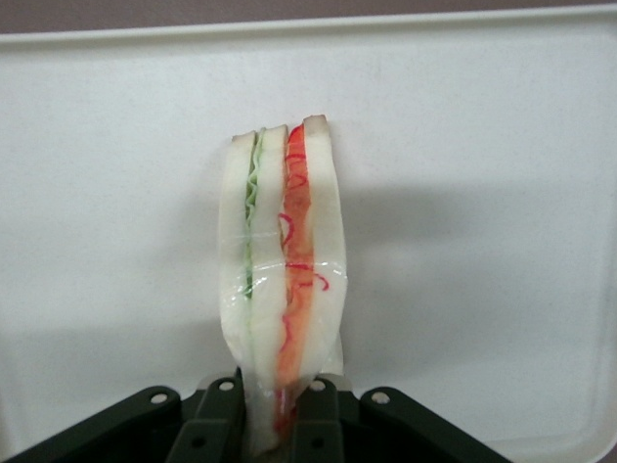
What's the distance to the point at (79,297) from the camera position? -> Roughly 20.8 centimeters
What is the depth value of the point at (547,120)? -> Roughly 19.7 centimeters
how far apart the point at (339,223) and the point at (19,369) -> Roughly 20.9 centimeters
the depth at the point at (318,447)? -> Roughly 8.4 centimeters
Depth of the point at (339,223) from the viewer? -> Roughly 14.2 centimeters
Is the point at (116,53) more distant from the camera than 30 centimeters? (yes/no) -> No
